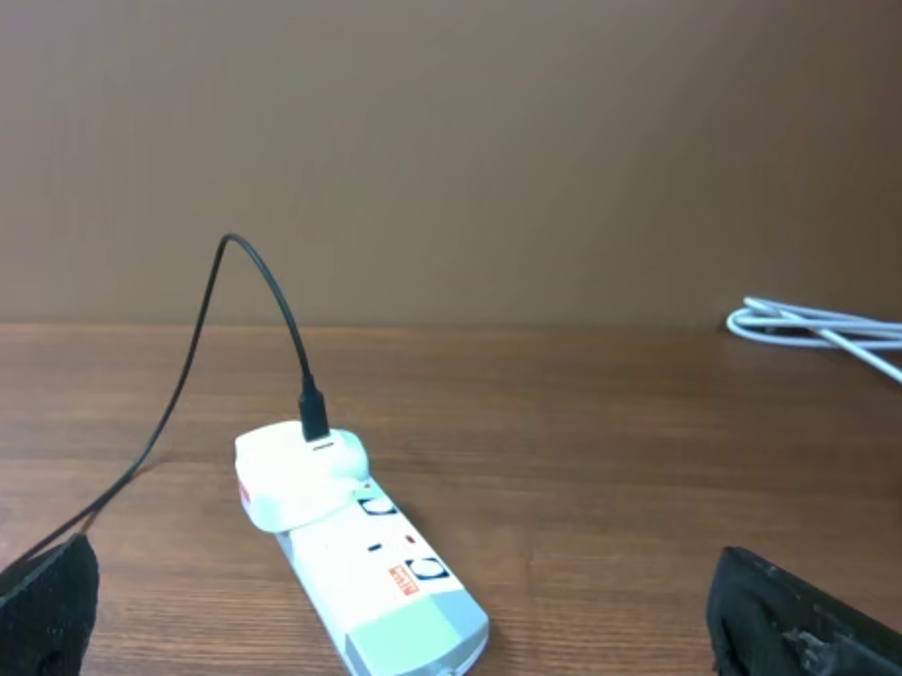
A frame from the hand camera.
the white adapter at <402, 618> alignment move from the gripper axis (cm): 0.1 left, then 16.0 down
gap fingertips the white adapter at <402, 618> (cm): 21.1
